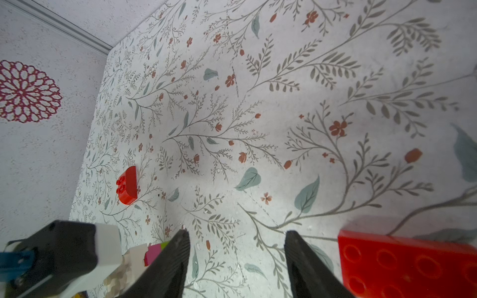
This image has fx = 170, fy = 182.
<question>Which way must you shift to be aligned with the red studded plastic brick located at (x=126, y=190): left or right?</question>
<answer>Left</answer>
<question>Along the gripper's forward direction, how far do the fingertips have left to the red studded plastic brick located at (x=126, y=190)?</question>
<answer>Approximately 0.176m</answer>
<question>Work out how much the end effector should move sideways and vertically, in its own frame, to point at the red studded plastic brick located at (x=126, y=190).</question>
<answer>0.204m left / 0.119m down</answer>
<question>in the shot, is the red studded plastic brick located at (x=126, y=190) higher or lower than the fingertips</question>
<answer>Higher</answer>
